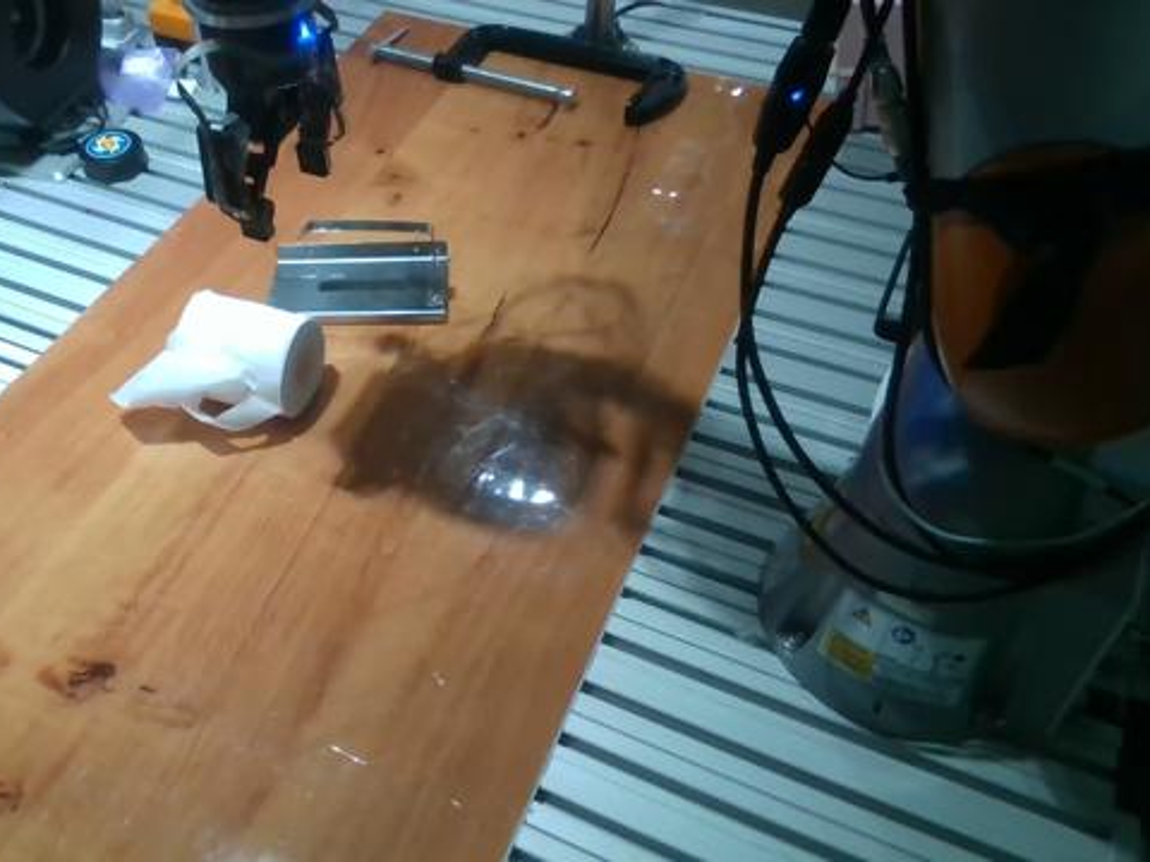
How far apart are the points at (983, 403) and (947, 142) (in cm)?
12.2
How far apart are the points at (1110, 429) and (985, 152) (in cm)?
13.8
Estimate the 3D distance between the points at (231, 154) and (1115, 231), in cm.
50.8
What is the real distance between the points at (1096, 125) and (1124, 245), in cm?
5.2
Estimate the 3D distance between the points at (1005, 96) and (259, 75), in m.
0.446
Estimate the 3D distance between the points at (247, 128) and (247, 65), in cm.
4.4
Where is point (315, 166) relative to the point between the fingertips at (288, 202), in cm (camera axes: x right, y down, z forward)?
1.8, -3.2, 2.1
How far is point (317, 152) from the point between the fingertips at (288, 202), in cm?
4.7
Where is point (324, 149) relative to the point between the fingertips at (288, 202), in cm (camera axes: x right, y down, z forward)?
2.7, -4.1, 0.4
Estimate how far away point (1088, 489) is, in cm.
53.4
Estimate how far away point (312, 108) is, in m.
0.798
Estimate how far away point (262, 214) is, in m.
0.791
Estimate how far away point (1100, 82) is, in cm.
44.6
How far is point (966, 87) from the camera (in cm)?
47.7
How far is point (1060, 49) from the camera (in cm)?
44.7
